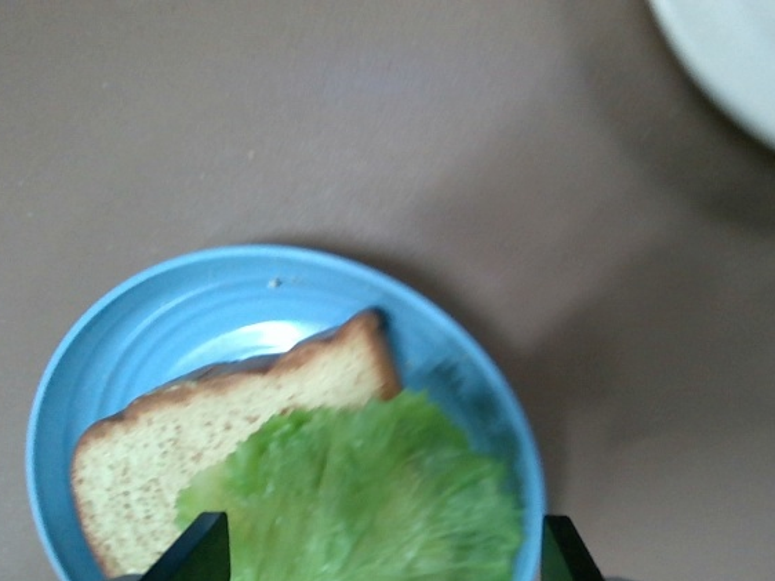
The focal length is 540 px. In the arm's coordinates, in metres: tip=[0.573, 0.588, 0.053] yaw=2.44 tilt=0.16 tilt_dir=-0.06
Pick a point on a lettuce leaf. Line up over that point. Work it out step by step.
Lettuce leaf: pixel (356, 537)
Going straight down, the gripper lands at: (400, 499)
Error right in the picture ≈ -0.014 m
Error up in the picture ≈ -0.010 m
Picture right, in the arm's axes = (cos(yaw), sin(yaw)) = (cos(2.44), sin(2.44)) = (-0.764, 0.645)
Picture up, in the arm's axes = (-sin(yaw), cos(yaw)) = (-0.645, -0.764)
Move = error right · picture right + error up · picture up = -0.014 · (-0.764, 0.645) + (-0.010) · (-0.645, -0.764) = (0.017, -0.001) m
Goal = tip + move = (0.573, 0.588) + (0.017, -0.001) = (0.590, 0.587) m
Length of the move = √(0.017² + (-0.001)²) = 0.017 m
Lined up already (within 0.02 m)? 0.017 < 0.02, so yes
